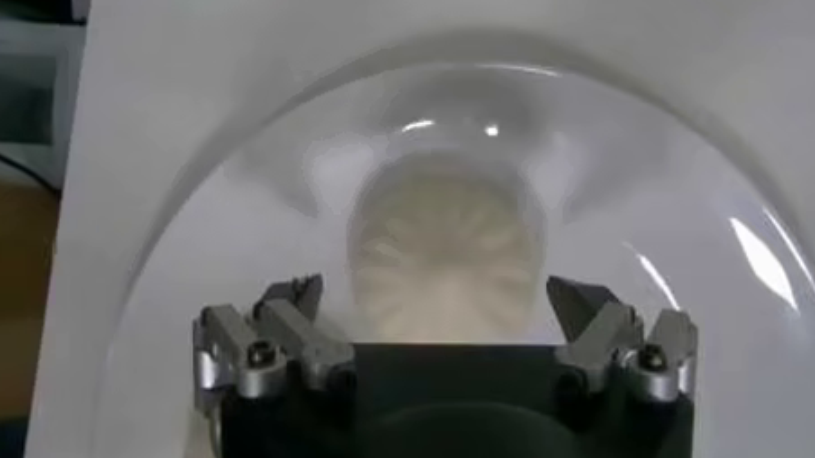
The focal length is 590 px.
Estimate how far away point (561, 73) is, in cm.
26.5
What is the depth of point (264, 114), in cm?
28.6
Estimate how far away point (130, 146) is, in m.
0.284
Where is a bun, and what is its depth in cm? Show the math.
Pixel: (448, 251)
Edges: (352, 257), (540, 257)
Apparent size = 540 - 352 = 188 px
True size ≈ 8.6 cm
Depth = focal length · true size / apparent size = 590 · 8.6 / 188 = 27.0 cm
